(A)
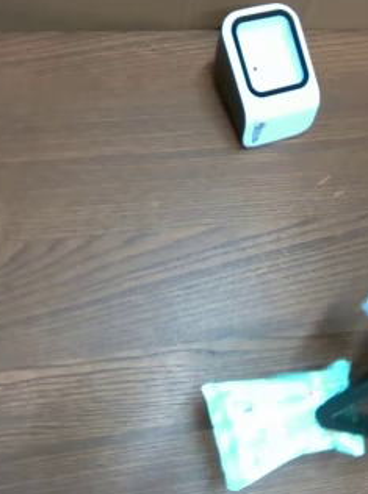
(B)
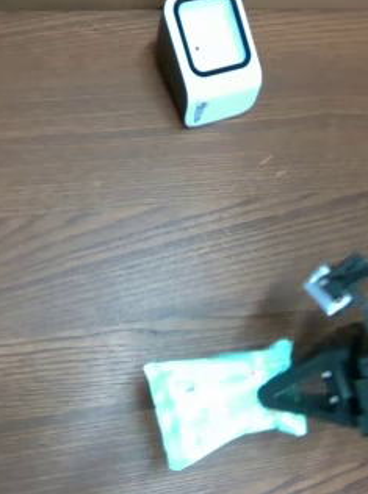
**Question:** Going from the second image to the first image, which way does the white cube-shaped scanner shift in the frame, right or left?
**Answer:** right

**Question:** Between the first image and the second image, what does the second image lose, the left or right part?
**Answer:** left

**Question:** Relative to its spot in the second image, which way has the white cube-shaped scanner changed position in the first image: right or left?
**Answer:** right

